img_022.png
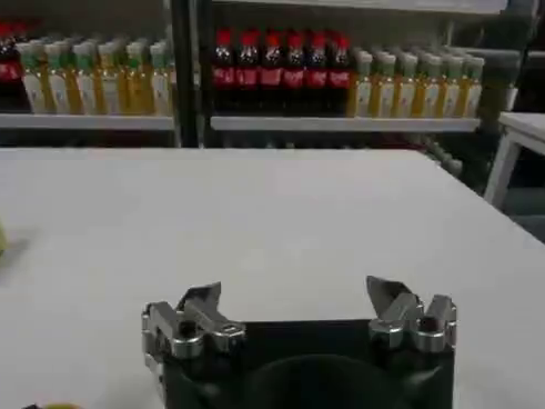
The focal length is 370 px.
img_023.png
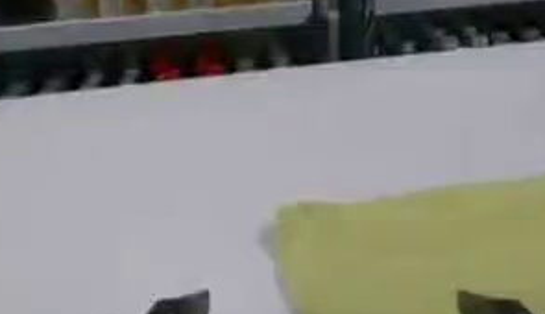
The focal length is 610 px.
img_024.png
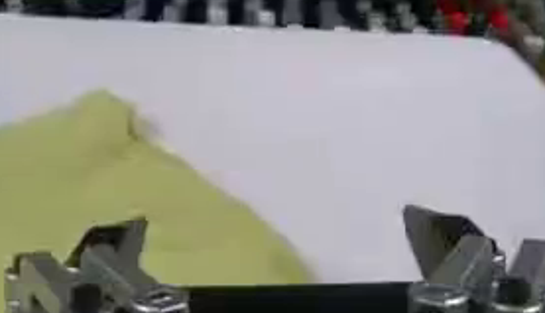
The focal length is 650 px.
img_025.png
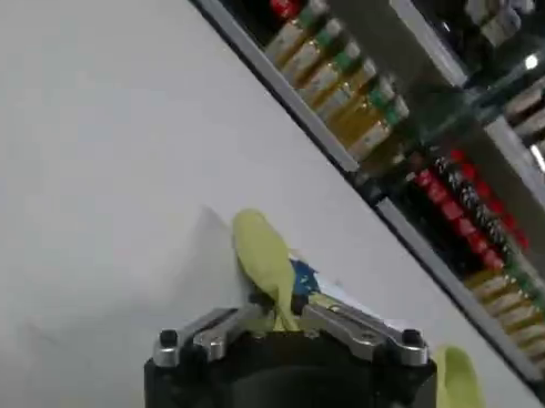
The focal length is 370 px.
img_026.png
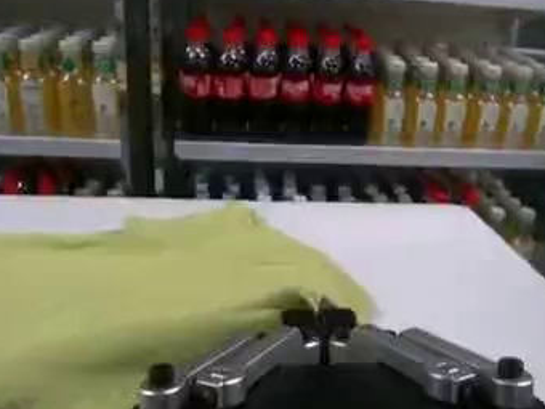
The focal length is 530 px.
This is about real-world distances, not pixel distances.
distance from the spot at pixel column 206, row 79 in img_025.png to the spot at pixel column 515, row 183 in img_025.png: 53 in.
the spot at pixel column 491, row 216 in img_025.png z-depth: 45 in.
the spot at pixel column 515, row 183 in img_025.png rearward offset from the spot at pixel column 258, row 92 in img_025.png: 33 in.
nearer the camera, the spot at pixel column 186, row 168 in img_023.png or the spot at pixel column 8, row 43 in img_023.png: The spot at pixel column 186, row 168 in img_023.png.
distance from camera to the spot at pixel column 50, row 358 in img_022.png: 10 in.
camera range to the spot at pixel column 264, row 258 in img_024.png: 13 in.
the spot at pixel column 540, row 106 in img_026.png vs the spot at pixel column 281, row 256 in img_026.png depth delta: 26 in.
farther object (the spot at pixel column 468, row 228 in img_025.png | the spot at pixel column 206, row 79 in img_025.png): The spot at pixel column 468, row 228 in img_025.png.
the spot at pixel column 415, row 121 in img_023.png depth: 18 in.
